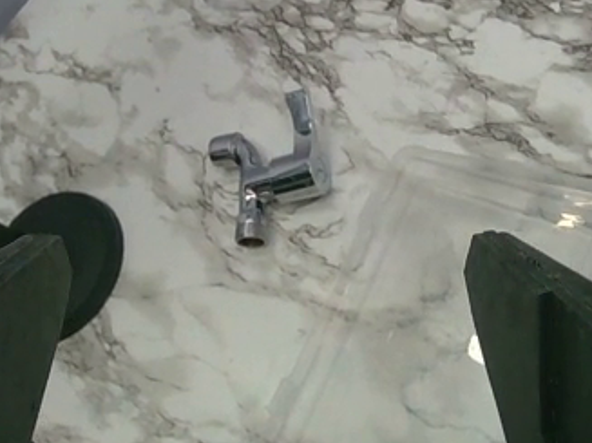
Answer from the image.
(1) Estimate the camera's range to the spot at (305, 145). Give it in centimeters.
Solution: 42.5 cm
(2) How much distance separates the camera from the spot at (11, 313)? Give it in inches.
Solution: 4.8 in
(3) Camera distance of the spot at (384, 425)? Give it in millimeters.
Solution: 372 mm
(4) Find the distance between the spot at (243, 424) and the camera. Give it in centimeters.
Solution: 40.3 cm
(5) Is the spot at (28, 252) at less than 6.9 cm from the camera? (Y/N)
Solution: N
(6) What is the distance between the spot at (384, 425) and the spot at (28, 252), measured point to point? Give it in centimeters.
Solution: 27.7 cm
